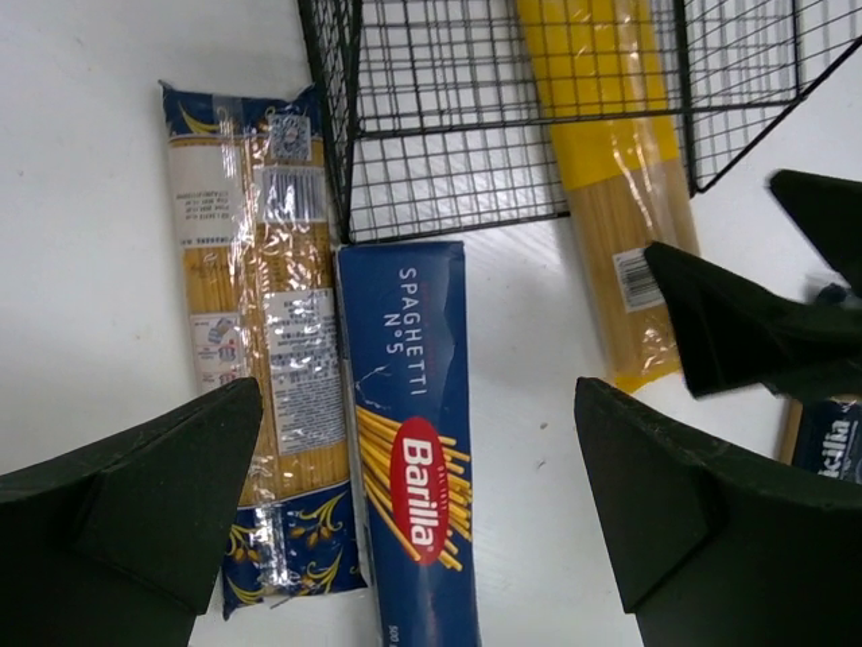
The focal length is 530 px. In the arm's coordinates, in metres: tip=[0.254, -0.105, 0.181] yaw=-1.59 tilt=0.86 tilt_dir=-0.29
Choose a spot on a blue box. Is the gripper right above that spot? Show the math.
Blue box: at (411, 445)
Where the gripper would land: (347, 343)
Gap right in the image ≈ 0.032 m
Gap up in the image ≈ -0.054 m
Image right, in the arm's axes = (cos(yaw), sin(yaw)) = (cos(-1.59), sin(-1.59)) = (-0.019, -1.000)
Image up, in the arm's axes = (-sin(yaw), cos(yaw)) = (1.000, -0.019)
Move = gap right × image right + gap up × image up = 0.032 × (-0.019, -1.000) + (-0.054) × (1.000, -0.019) = (-0.055, -0.031) m
Goal = tip + move = (0.254, -0.105) + (-0.055, -0.031) = (0.199, -0.136) m
Distance to move = √((-0.055)² + (-0.031)²) = 0.063 m
Lined up (within 0.02 m)? 0.063 ≥ 0.02, so no
